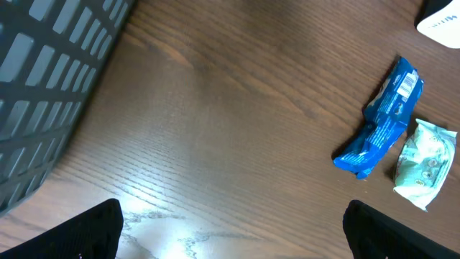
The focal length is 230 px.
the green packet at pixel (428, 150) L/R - Right.
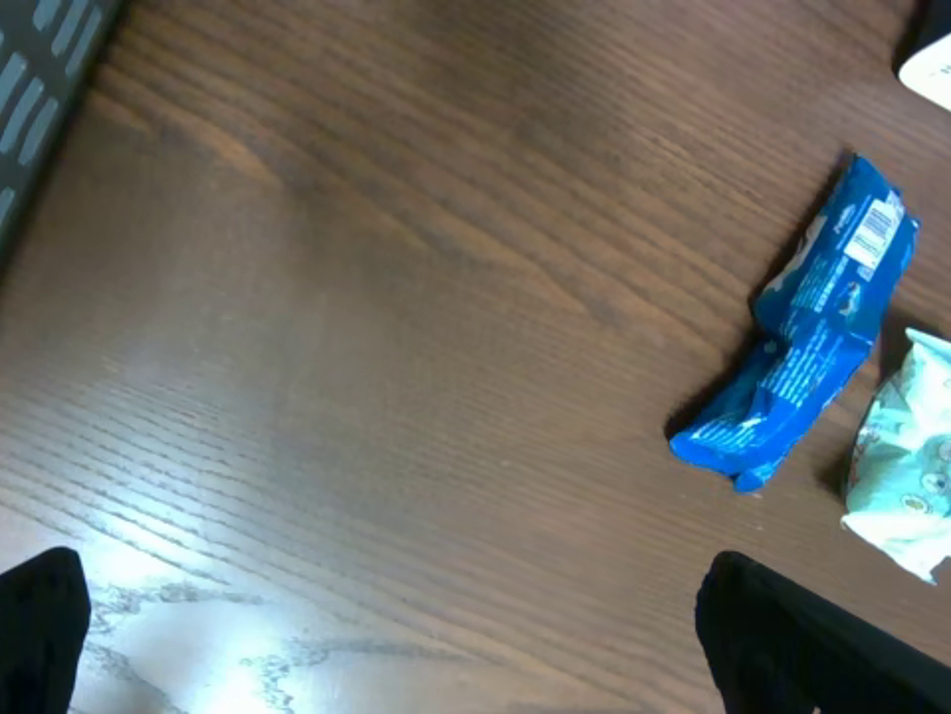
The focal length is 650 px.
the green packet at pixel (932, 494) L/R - Right.
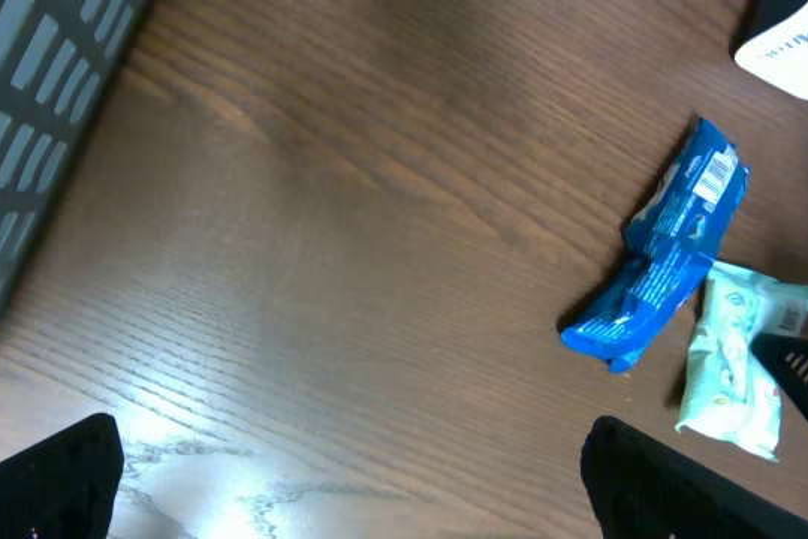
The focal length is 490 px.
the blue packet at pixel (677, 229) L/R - Right.
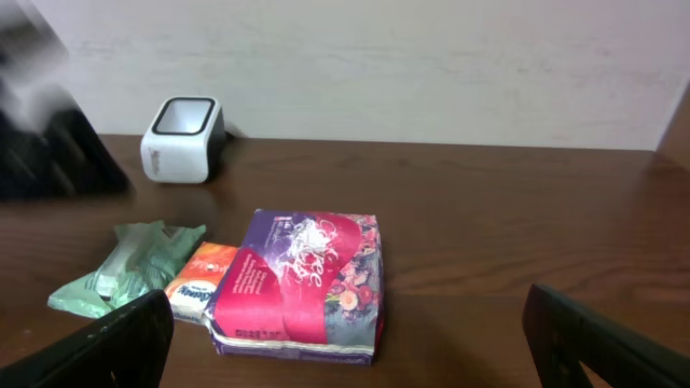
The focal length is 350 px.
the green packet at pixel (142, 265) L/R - Left.
